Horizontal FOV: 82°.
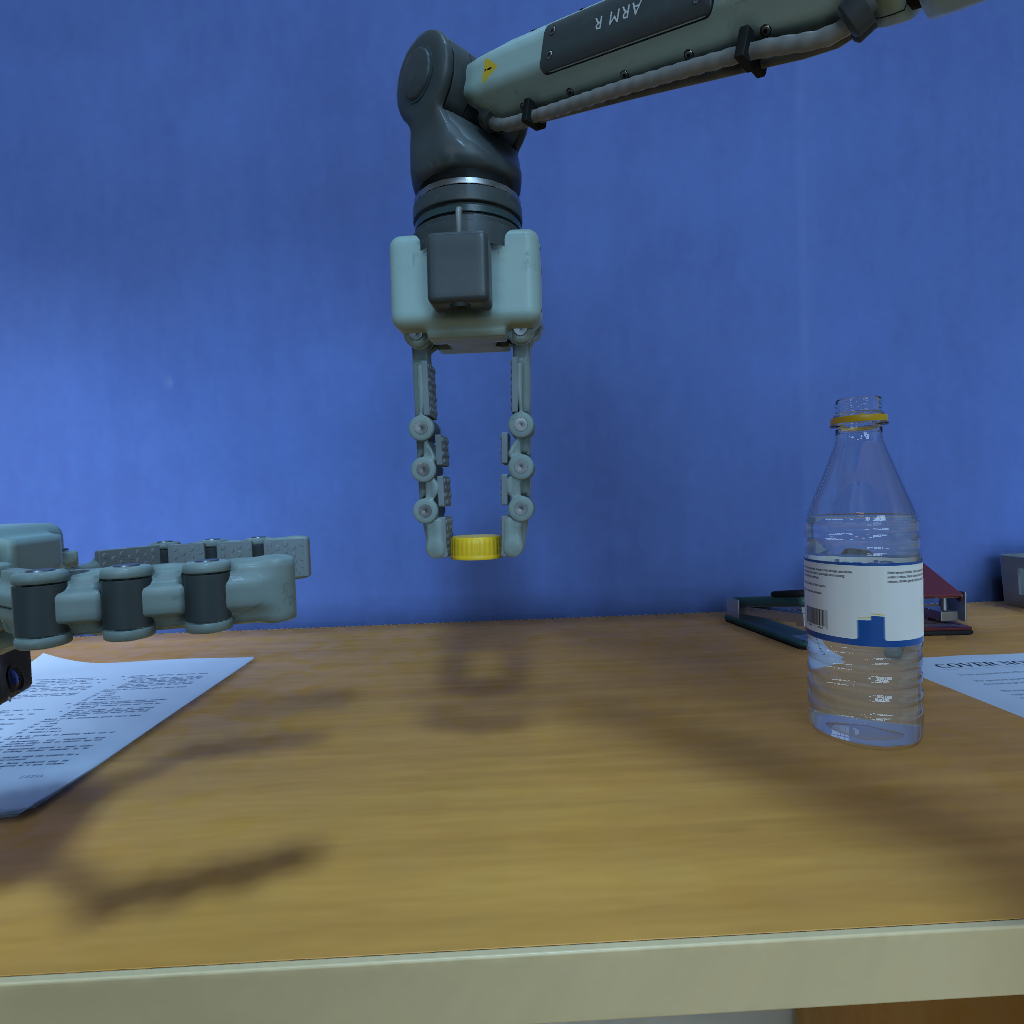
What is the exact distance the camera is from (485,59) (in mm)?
303

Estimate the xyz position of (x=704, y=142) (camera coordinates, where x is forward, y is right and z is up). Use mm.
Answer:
(747, 245, 471)

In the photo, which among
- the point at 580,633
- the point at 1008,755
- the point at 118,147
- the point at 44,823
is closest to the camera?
the point at 44,823

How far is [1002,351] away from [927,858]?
784mm

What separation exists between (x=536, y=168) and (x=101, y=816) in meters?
0.775

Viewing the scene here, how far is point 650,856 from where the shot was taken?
254 mm

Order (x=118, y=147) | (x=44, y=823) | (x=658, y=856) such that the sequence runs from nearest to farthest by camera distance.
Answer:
1. (x=658, y=856)
2. (x=44, y=823)
3. (x=118, y=147)

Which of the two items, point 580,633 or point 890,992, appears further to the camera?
point 580,633

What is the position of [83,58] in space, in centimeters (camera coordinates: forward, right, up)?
(72.0, -52.6, 55.7)

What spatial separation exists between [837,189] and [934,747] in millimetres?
707

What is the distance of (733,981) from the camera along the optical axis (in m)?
0.205

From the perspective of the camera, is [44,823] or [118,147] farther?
[118,147]

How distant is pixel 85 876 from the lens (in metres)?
0.253

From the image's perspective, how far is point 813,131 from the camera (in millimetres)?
752

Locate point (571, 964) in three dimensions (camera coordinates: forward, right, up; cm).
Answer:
(20.3, 2.1, -15.6)

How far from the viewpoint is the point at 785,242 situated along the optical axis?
0.754 metres

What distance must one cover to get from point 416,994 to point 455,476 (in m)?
0.586

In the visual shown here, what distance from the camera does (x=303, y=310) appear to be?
73.6 centimetres

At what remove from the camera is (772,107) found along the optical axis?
0.749m

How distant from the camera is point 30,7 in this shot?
716 millimetres

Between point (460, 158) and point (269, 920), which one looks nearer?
point (269, 920)

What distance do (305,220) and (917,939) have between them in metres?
0.839

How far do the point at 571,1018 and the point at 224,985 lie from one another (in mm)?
119
